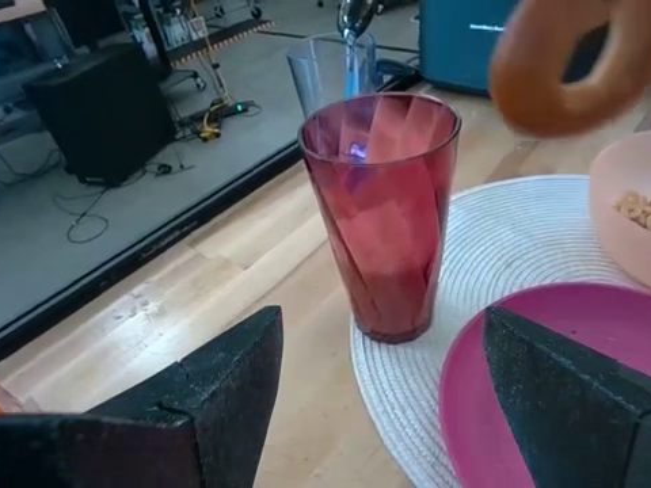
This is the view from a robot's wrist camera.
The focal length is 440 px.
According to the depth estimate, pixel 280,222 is 0.46 m from the camera.
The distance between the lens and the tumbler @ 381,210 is 0.23 m.
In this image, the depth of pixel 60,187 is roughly 2.52 m.
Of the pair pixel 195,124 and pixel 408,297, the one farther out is pixel 195,124.
